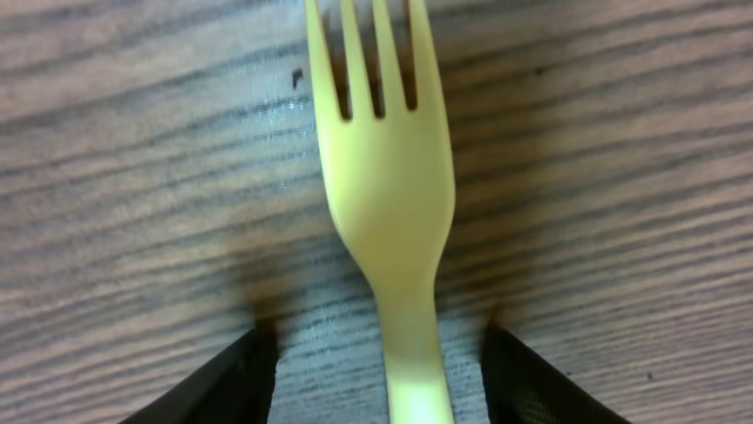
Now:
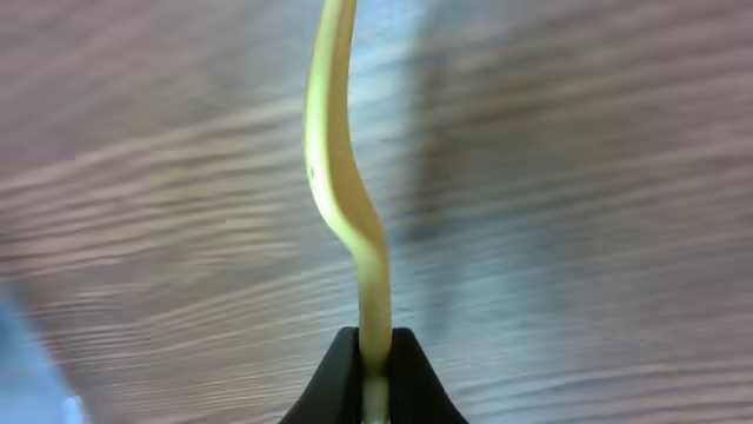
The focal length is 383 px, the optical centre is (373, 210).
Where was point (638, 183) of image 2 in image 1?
[639, 163]
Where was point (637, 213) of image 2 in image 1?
[635, 219]
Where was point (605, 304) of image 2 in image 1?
[580, 371]
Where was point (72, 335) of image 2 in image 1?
out of view
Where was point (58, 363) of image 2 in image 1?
out of view
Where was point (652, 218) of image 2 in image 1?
[659, 227]
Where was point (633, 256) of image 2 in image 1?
[626, 292]
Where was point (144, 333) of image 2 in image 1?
out of view
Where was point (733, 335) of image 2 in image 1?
out of view
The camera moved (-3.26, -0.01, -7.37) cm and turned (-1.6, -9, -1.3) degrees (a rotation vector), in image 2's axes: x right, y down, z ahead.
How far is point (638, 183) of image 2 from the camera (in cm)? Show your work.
Same point in image 1: (639, 163)
Lens distortion: small
With the camera's turn undone = (639, 163) rotated by (1.6, 9, 1.3) degrees = (743, 152)
Disparity in x = 743 - 638 = 105 px
Pixels from centre = 743 - 373 = 370 px
Depth = (focal length * move right - pixels from centre * move ahead) / disparity = (383 * (-3.26) - 370 * (-7.37)) / 105 = (-1248.58 - (-2726.9)) / 105 = 1478.32 / 105 = 14.1 cm
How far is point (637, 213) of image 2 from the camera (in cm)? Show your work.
Same point in image 1: (635, 219)
Lens distortion: small
With the camera's turn undone = (635, 219) rotated by (1.6, 9, 1.3) degrees = (734, 216)
Disparity in x = 734 - 637 = 97 px
Pixels from centre = 734 - 373 = 361 px
Depth = (focal length * move right - pixels from centre * move ahead) / disparity = (383 * (-3.26) - 361 * (-7.37)) / 97 = (-1248.58 - (-2660.57)) / 97 = 1411.99 / 97 = 14.6 cm
